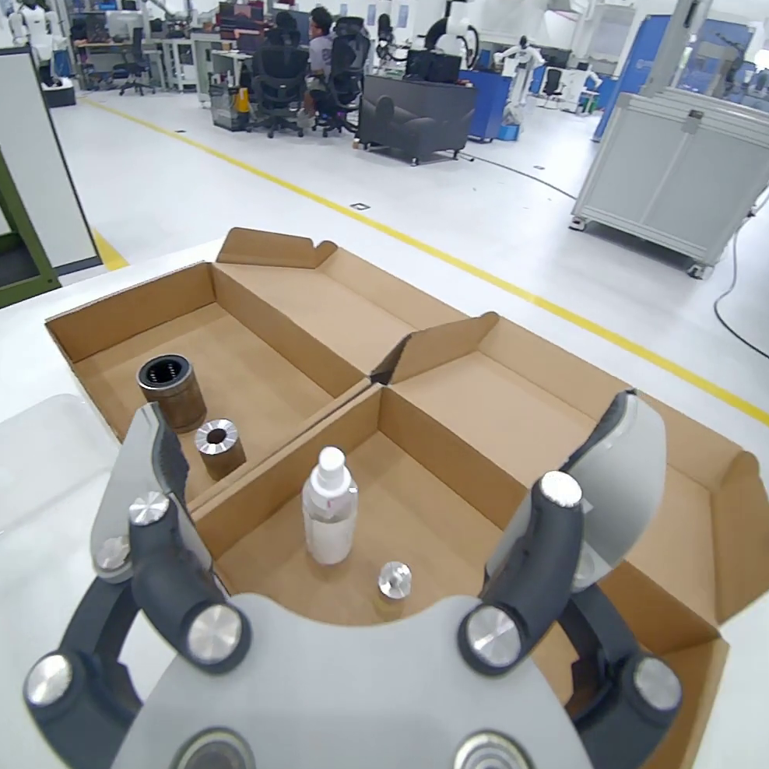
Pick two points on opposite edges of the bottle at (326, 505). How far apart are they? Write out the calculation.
Real span ≈ 3.8 cm
Edges: (302, 505), (357, 505)
Span in the image = 357 − 302 = 55 px
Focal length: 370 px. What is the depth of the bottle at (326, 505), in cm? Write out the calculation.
Distance = focal length × real span / span in the image = 370 × 3.8 / 55 = 25.6 cm
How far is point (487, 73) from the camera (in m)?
3.514
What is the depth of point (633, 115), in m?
1.918
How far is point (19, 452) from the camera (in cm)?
29.2
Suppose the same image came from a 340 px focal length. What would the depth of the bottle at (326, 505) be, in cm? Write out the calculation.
Distance = focal length × real span / span in the image = 340 × 3.8 / 55 = 23.5 cm
